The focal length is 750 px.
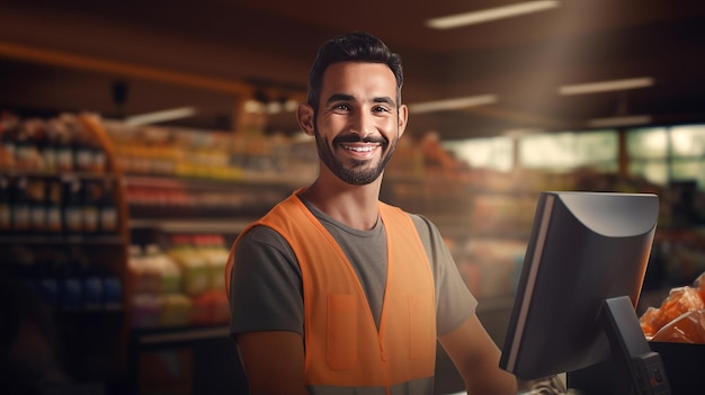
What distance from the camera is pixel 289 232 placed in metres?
1.62

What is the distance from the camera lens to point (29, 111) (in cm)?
1202

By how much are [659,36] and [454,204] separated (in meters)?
3.95

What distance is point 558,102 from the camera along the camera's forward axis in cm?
1233

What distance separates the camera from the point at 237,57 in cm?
831

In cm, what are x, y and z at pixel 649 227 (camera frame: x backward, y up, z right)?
(-134, -5, 53)

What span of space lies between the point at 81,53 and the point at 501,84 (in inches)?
219

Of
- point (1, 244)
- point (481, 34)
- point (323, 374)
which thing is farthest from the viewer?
point (481, 34)

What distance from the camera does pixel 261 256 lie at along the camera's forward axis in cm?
155

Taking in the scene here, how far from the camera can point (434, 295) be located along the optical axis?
1811 mm

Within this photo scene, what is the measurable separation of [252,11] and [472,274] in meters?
3.82

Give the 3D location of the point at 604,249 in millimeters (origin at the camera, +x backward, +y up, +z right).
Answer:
(-1241, -85, 414)

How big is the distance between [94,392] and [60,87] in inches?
368

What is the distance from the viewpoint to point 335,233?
1695mm

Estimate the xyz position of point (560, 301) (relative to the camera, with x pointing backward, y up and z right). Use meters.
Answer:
(-1.22, -0.17, 0.34)

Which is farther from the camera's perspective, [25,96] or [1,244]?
[25,96]

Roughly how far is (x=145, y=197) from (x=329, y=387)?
11.1ft

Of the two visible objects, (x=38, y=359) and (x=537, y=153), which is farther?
(x=537, y=153)

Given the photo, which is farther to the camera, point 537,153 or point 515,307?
point 537,153

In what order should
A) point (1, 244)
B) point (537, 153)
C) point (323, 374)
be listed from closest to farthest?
1. point (323, 374)
2. point (1, 244)
3. point (537, 153)

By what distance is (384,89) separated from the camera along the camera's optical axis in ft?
5.57

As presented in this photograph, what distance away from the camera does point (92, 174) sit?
180 inches

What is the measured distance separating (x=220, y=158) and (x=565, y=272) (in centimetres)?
413
